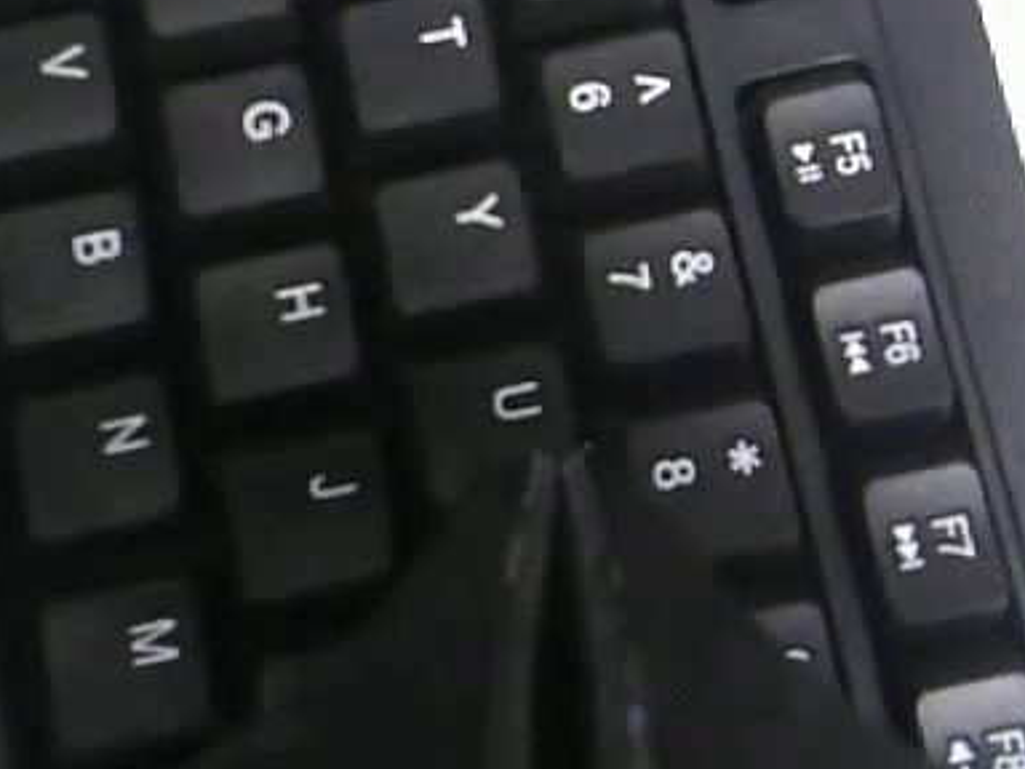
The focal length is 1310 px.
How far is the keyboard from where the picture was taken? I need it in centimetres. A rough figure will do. about 13 cm
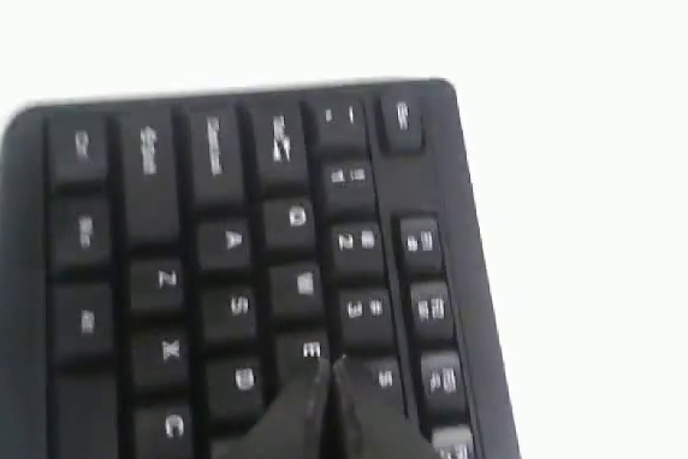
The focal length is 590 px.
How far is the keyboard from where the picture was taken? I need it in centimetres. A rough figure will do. about 17 cm
